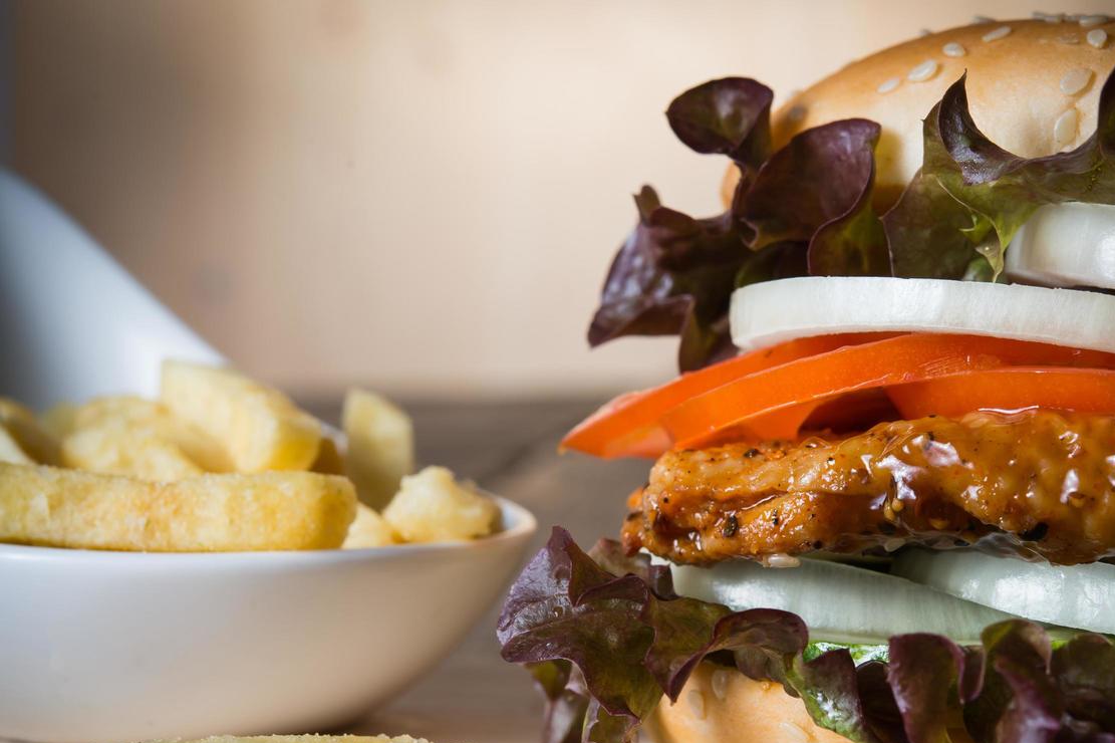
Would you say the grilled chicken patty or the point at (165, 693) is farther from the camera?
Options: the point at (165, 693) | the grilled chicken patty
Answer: the point at (165, 693)
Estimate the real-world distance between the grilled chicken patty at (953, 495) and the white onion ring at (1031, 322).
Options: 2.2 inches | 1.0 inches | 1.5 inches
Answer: 1.0 inches
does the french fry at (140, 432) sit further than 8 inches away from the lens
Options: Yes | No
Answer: Yes
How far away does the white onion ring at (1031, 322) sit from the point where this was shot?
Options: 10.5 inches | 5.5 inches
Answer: 10.5 inches
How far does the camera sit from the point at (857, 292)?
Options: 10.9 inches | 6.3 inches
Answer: 10.9 inches
